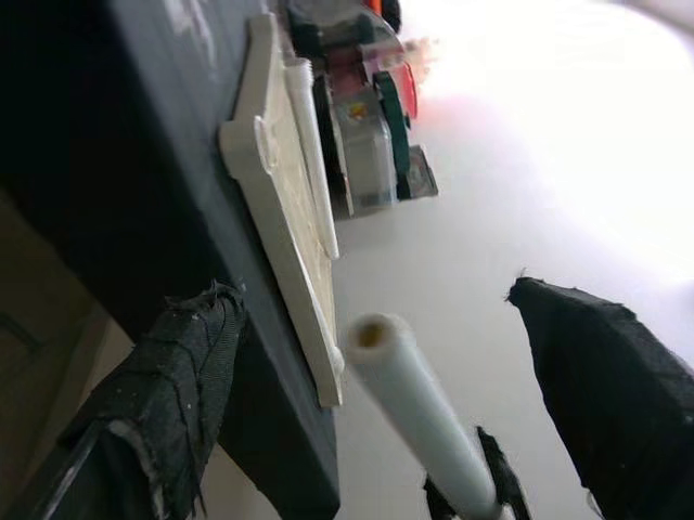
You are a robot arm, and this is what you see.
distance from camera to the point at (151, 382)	0.065 m
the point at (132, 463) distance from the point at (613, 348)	0.076 m
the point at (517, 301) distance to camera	0.106 m
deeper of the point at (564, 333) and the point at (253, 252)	the point at (253, 252)
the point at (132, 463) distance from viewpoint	0.061 m
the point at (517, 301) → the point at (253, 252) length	0.328 m
